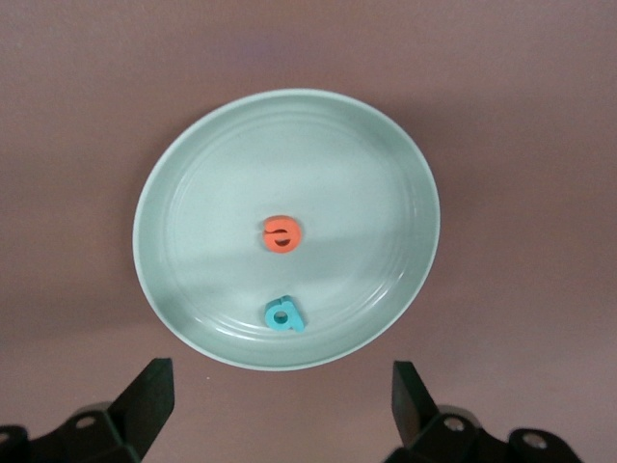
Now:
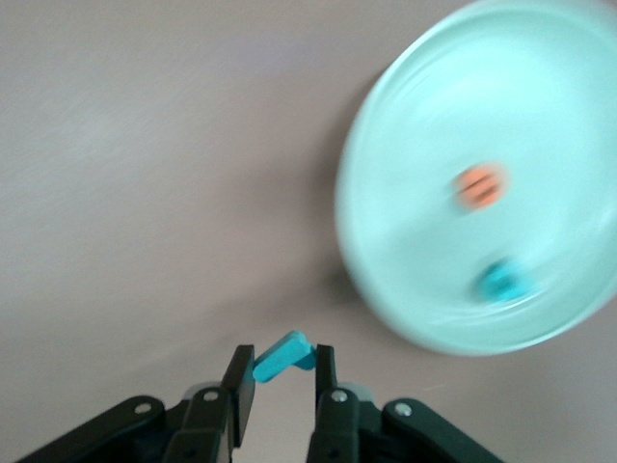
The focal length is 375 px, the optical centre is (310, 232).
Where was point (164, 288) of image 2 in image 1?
out of view
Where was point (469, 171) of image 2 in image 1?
[275, 219]
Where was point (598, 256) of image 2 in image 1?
[368, 313]
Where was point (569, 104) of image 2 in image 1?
[378, 187]
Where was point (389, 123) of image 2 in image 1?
[208, 159]
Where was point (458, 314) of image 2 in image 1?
[241, 330]
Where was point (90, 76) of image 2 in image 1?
out of view
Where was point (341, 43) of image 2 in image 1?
[180, 70]
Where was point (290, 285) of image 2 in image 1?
[90, 271]
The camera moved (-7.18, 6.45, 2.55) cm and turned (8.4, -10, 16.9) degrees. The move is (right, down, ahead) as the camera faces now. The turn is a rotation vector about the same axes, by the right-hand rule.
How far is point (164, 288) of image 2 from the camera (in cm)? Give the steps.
In image 1: out of view, so can't triangulate
Depth ≈ 22.5 cm
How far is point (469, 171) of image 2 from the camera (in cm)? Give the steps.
In image 1: (275, 219)
Lens distortion: small
With the camera's turn undone = (275, 219) rotated by (-8.4, 10, -16.9) degrees = (346, 275)
Parallax in x = 346 - 469 = -123 px
Pixels from centre = 346 - 310 = 36 px
Depth = (focal length · move right - pixels from centre · move ahead) / parallax = (375 · (-7.18) - 36 · 2.55) / (-123) = (-2692.5 - 91.8) / (-123) = -2784.3 / (-123) = 22.6 cm
